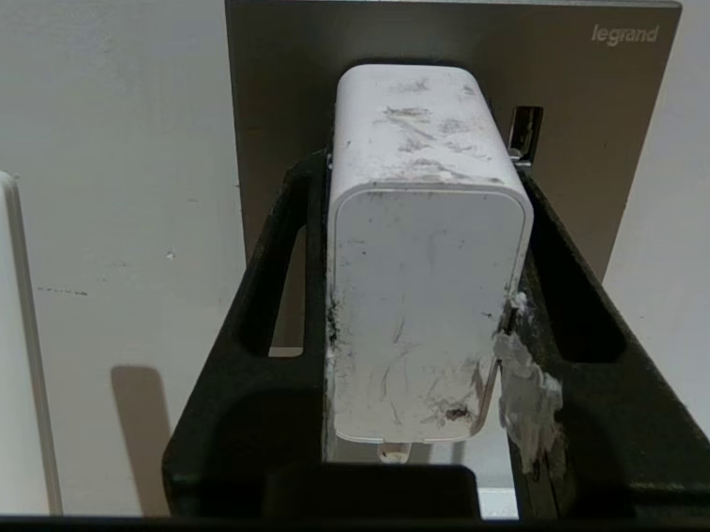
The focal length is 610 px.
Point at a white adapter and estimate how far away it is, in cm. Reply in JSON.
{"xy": [427, 268], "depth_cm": 9.3}
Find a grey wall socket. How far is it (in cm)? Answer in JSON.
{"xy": [597, 99], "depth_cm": 12.8}
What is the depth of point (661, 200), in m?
0.151
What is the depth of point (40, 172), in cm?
14.5
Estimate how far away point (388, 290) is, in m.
0.095
